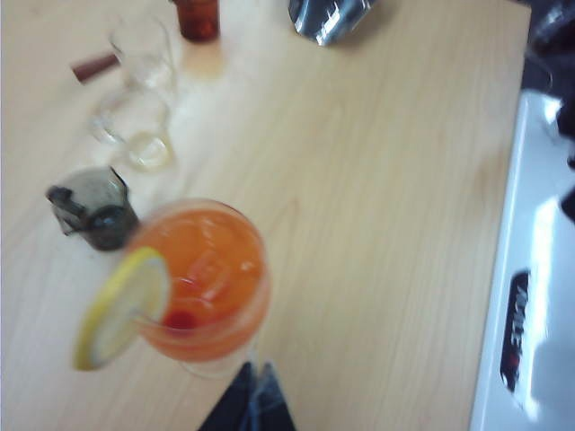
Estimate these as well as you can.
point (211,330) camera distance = 19 cm
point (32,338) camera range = 35 cm
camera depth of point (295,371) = 36 cm
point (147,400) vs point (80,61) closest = point (147,400)
